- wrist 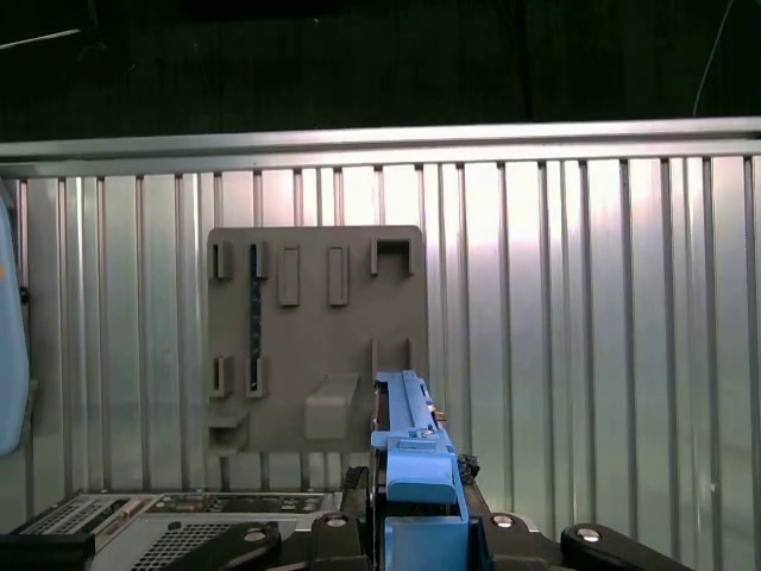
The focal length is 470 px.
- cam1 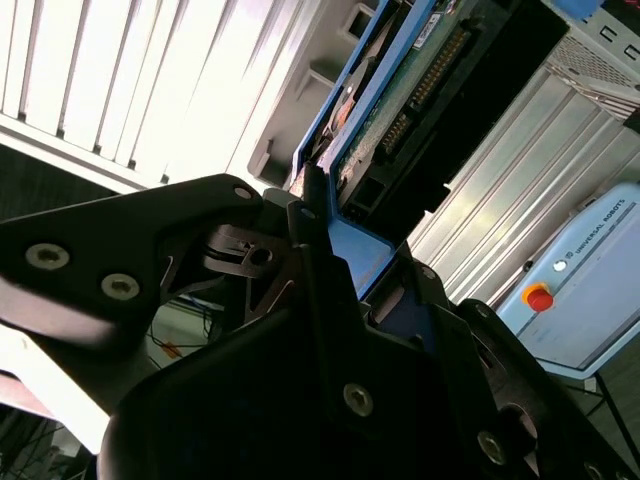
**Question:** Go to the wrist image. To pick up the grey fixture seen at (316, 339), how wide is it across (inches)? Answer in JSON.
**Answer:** {"value_in": 8.3}

